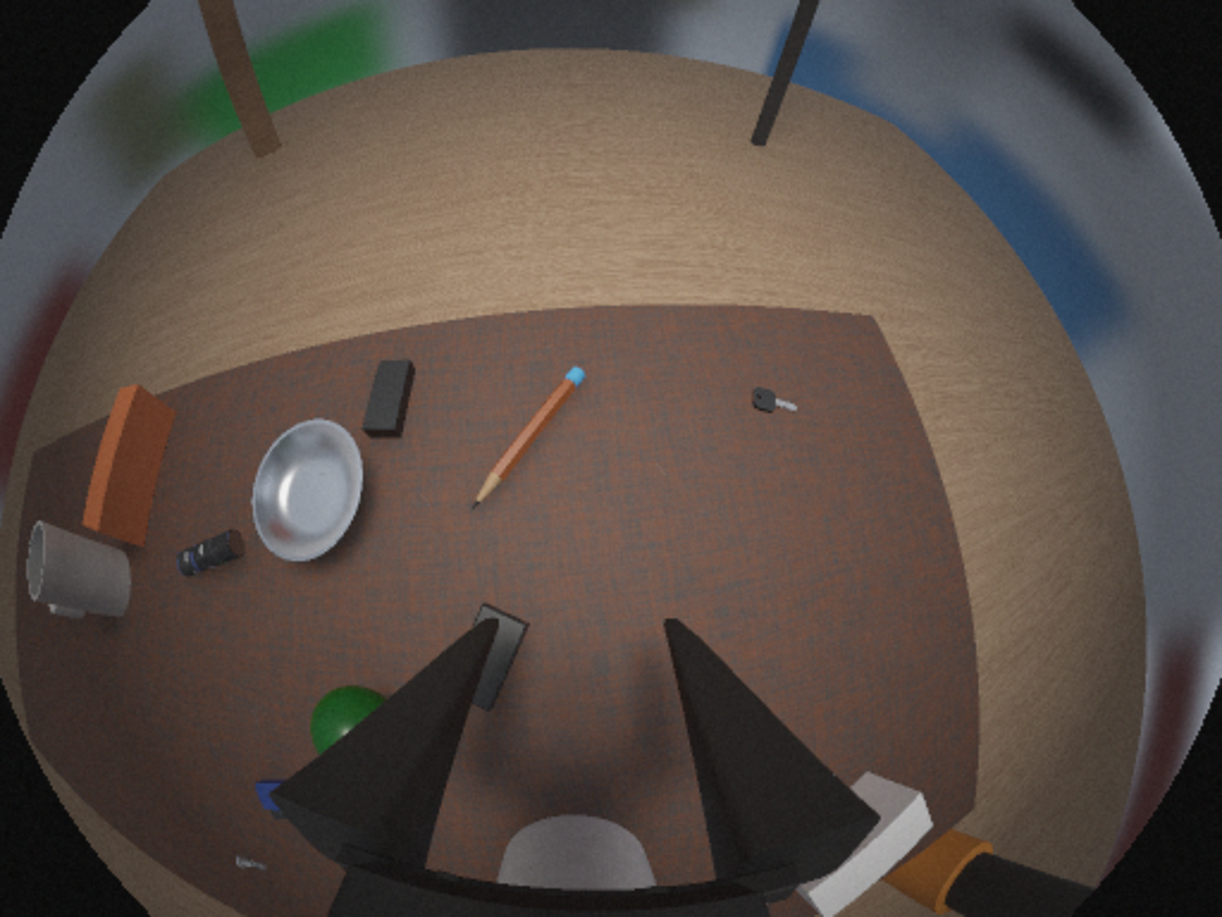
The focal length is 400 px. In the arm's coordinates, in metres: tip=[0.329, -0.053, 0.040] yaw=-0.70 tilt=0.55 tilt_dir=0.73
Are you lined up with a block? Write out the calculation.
Block: pixel (500, 655)
Spot straight below the gripper: (577, 619)
Gap right in the image ≈ -0.042 m
Gap up in the image ≈ -0.021 m
Image right, in the arm's axes = (cos(yaw), sin(yaw)) = (cos(-0.70), sin(-0.70)) = (0.765, -0.644)
Image up, in the arm's axes = (-sin(yaw), cos(yaw)) = (0.644, 0.765)
Move = gap right * image right + gap up * image up = -0.042 * (0.765, -0.644) + (-0.021) * (0.644, 0.765) = (-0.046, 0.011) m
Goal = tip + move = (0.329, -0.053) + (-0.046, 0.011) = (0.283, -0.042) m
Distance to move = sqrt((-0.046)^2 + 0.011^2) = 0.047 m
Lined up (within 0.02 m)? 0.047 >= 0.02, so no
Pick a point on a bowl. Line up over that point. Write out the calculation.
Bowl: pixel (306, 490)
Spot straight below the gripper: (577, 619)
Gap right in the image ≈ -0.190 m
Gap up in the image ≈ 0.070 m
Image right, in the arm's axes = (cos(yaw), sin(yaw)) = (cos(-0.70), sin(-0.70)) = (0.765, -0.644)
Image up, in the arm's axes = (-sin(yaw), cos(yaw)) = (0.644, 0.765)
Move = gap right * image right + gap up * image up = -0.190 * (0.765, -0.644) + 0.070 * (0.644, 0.765) = (-0.100, 0.176) m
Goal = tip + move = (0.329, -0.053) + (-0.100, 0.176) = (0.229, 0.123) m
Distance to move = sqrt((-0.100)^2 + 0.176^2) = 0.202 m
Lined up to begin with (within 0.02 m)? 0.202 >= 0.02, so no
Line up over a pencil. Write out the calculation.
Pencil: pixel (531, 433)
Spot straight below the gripper: (577, 619)
Gap right in the image ≈ -0.030 m
Gap up in the image ≈ 0.111 m
Image right, in the arm's axes = (cos(yaw), sin(yaw)) = (cos(-0.70), sin(-0.70)) = (0.765, -0.644)
Image up, in the arm's axes = (-sin(yaw), cos(yaw)) = (0.644, 0.765)
Move = gap right * image right + gap up * image up = -0.030 * (0.765, -0.644) + 0.111 * (0.644, 0.765) = (0.049, 0.104) m
Goal = tip + move = (0.329, -0.053) + (0.049, 0.104) = (0.378, 0.051) m
Distance to move = sqrt(0.049^2 + 0.104^2) = 0.115 m
Lined up to begin with (within 0.02 m)? 0.115 >= 0.02, so no
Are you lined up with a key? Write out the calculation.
Key: pixel (769, 402)
Spot straight below the gripper: (577, 619)
Gap right in the image ≈ 0.139 m
Gap up in the image ≈ 0.146 m
Image right, in the arm's axes = (cos(yaw), sin(yaw)) = (cos(-0.70), sin(-0.70)) = (0.765, -0.644)
Image up, in the arm's axes = (-sin(yaw), cos(yaw)) = (0.644, 0.765)
Move = gap right * image right + gap up * image up = 0.139 * (0.765, -0.644) + 0.146 * (0.644, 0.765) = (0.200, 0.022) m
Goal = tip + move = (0.329, -0.053) + (0.200, 0.022) = (0.529, -0.031) m
Distance to move = sqrt(0.200^2 + 0.022^2) = 0.201 m
Lined up (within 0.02 m)? 0.201 >= 0.02, so no
